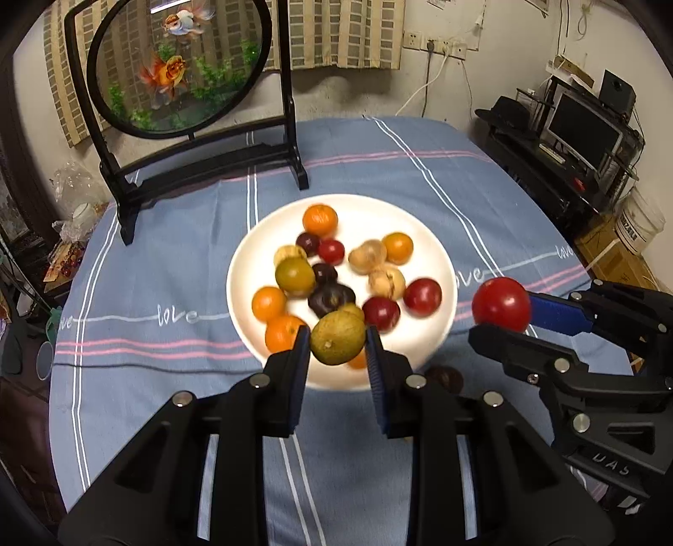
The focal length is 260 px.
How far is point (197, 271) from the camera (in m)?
0.309
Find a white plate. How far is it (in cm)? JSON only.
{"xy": [425, 235], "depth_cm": 31.2}
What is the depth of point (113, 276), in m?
0.295
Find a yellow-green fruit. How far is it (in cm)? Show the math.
Position in the image: (337, 338)
Edges: (313, 352), (365, 323)
Apparent size = √((365 - 313)² + (352 - 323)²) = 60 px
Actual size ≈ 2.8 cm
Distance = focal length × actual size / apparent size = 260 × 2.8 / 60 = 12.1 cm
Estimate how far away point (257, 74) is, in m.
0.300
